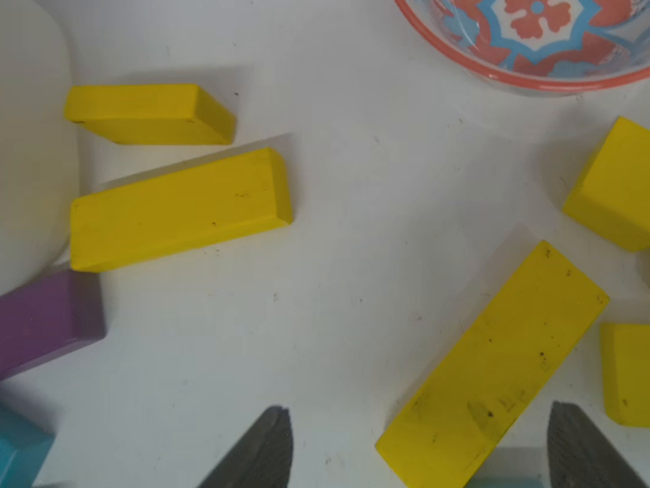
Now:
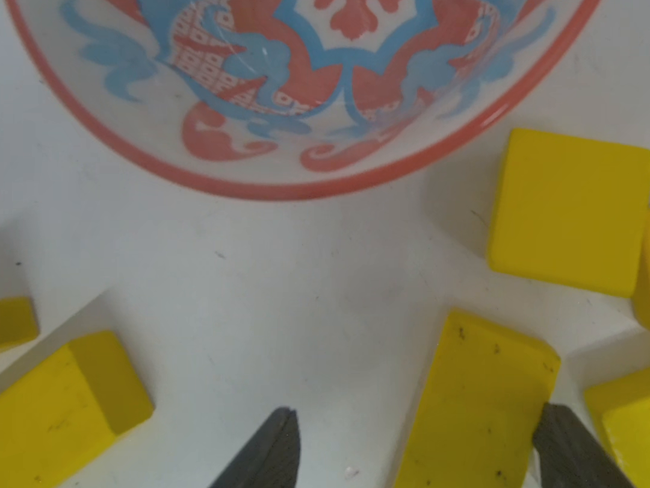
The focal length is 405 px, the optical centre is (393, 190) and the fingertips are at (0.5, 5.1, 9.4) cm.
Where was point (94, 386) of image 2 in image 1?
[275, 180]
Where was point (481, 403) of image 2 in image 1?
[545, 303]
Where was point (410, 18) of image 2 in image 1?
[564, 40]
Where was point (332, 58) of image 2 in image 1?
[505, 43]
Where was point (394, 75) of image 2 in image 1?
[543, 68]
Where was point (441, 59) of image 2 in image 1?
[578, 68]
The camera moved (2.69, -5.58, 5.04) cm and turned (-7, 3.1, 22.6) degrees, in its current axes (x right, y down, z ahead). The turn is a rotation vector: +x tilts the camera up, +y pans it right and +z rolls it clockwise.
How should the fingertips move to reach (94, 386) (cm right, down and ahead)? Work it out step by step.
Match in image 1: (275, 180)
Lens distortion: small
With the camera's turn undone = (275, 180) rotated by (7, -3.1, -22.6) degrees = (247, 182)
Shift in y = 182 - 386 = -204 px
Pixels from centre = 182 - 190 = -8 px
Depth = (focal length * move down - pixels from centre * move ahead) / shift = (405 * (-5.58) - (-8) * 5.04) / (-204) = (-2259.9 - (-40.32)) / (-204) = -2219.58 / (-204) = 10.9 cm
Right of the camera ~ -8.2 cm
Down from the camera ~ 4.9 cm
From the fingertips = (right, down, depth) - fingertips = (-8.2, 4.9, 10.9) - (0.5, 5.1, 9.4) = (-8.7, -0.2, 1.5) cm
If I closed now, would that point be between the fingertips? no
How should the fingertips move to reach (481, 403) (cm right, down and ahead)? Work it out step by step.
Match in image 1: (545, 303)
Lens distortion: small
With the camera's turn undone = (545, 303) rotated by (7, -3.1, -22.6) degrees = (540, 191)
Shift in y = 191 - 403 = -212 px
Pixels from centre = 191 - 190 = 1 px
Depth = (focal length * move down - pixels from centre * move ahead) / shift = (405 * (-5.58) - 1 * 5.04) / (-212) = (-2259.9 - 5.04) / (-212) = -2264.94 / (-212) = 10.7 cm
Right of the camera ~ 2.3 cm
Down from the camera ~ 5.2 cm
From the fingertips = (right, down, depth) - fingertips = (2.3, 5.2, 10.7) - (0.5, 5.1, 9.4) = (1.8, 0.1, 1.3) cm
If I closed now, would that point be between the fingertips? maybe
